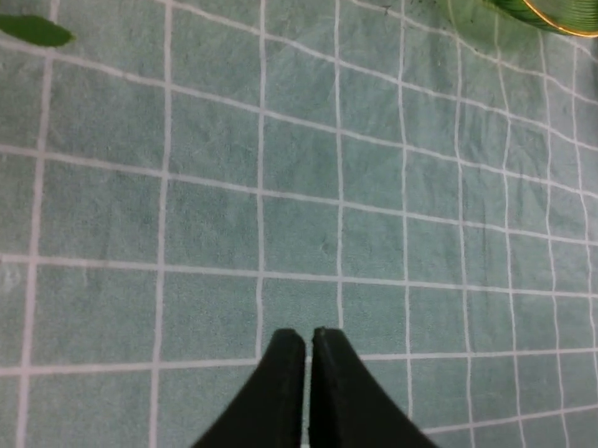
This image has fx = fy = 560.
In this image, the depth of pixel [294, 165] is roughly 276 mm.
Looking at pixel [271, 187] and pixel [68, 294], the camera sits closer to pixel [68, 294].
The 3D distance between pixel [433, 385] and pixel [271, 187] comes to 145 mm.
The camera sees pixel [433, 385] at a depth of 311 mm.
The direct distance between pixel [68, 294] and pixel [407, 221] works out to 185 mm.
